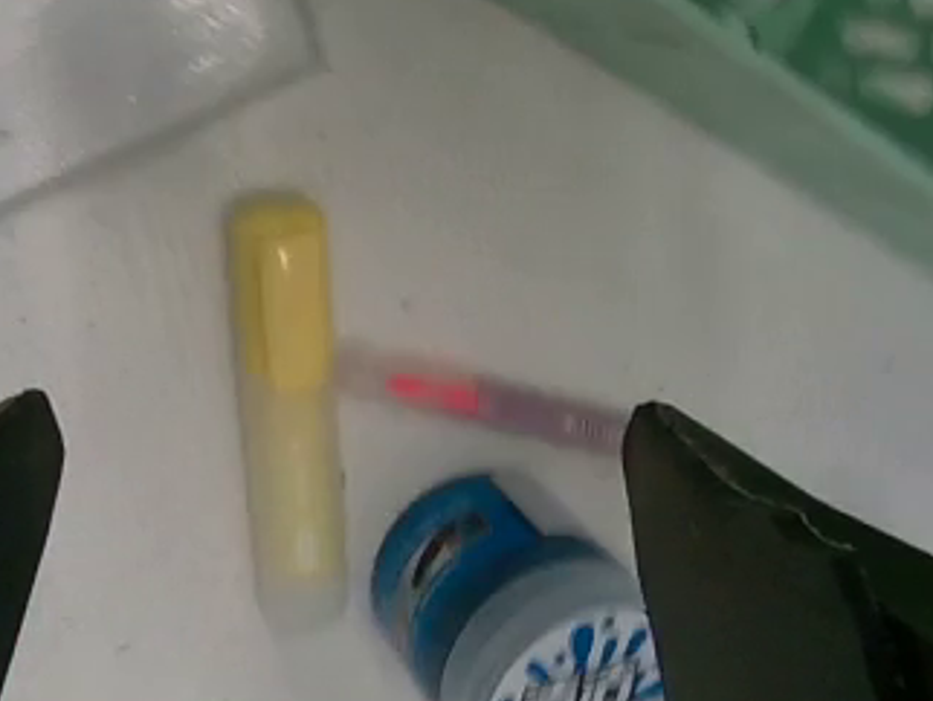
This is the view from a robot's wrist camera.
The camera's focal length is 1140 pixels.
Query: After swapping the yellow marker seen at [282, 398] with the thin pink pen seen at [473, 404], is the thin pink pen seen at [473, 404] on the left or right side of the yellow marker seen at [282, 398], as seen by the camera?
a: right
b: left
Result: b
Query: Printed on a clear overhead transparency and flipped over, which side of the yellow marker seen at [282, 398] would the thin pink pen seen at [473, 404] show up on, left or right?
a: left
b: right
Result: a
